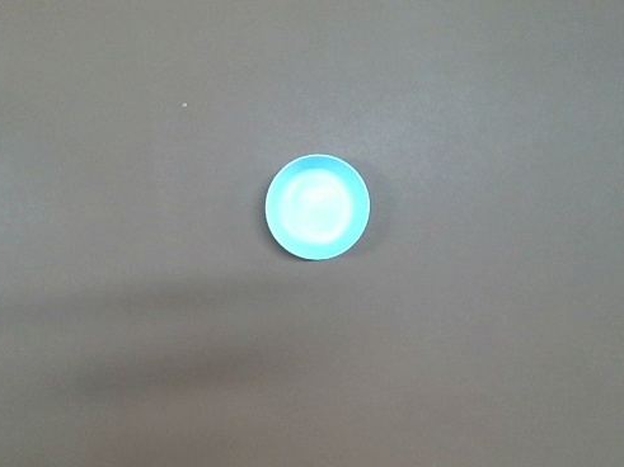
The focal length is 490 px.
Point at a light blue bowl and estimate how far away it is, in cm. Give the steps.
Location: (317, 199)
Edges: (317, 154), (317, 259)
Size in the image = 259 - 154 = 105 px
Actual size ≈ 12.5 cm
Depth = focal length · actual size / size in the image = 490 · 12.5 / 105 = 58.3 cm
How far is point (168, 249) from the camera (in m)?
0.625
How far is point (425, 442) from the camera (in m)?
0.663
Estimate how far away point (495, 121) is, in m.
0.575
